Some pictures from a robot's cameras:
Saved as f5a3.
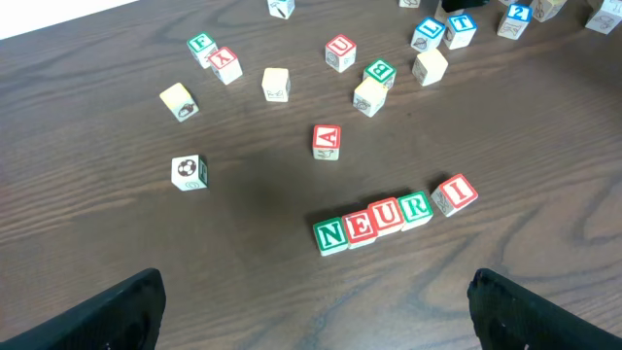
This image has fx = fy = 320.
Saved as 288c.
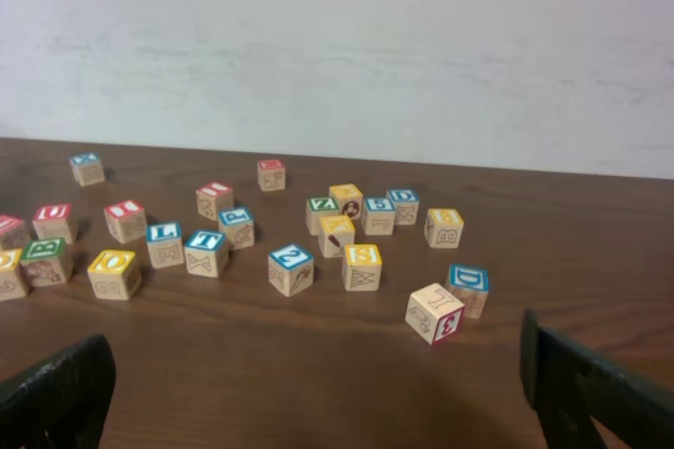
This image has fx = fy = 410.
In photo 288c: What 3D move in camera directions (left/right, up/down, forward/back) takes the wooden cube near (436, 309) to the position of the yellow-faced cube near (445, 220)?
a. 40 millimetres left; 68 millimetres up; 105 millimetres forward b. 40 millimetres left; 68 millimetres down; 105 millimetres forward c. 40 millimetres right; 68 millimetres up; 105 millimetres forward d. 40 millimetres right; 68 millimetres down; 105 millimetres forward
c. 40 millimetres right; 68 millimetres up; 105 millimetres forward
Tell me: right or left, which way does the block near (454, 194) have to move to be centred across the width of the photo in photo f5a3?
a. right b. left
b. left
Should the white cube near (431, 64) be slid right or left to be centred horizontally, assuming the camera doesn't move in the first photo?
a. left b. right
a. left
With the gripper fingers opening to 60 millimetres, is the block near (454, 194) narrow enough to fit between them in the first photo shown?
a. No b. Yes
b. Yes
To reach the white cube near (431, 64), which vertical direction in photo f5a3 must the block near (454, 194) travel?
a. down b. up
b. up
